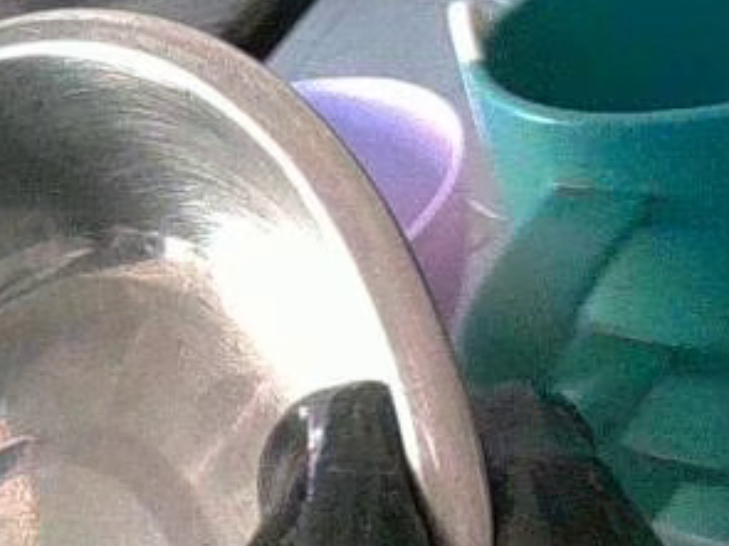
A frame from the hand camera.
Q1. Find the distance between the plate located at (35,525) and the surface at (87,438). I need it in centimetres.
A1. 1.5

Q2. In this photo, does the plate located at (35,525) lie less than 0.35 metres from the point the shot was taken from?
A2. yes

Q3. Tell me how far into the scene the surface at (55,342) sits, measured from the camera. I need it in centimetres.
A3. 15.5

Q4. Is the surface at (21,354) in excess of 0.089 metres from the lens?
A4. yes

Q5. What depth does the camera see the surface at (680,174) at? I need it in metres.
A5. 0.125

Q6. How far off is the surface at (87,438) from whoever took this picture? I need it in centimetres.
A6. 14.7

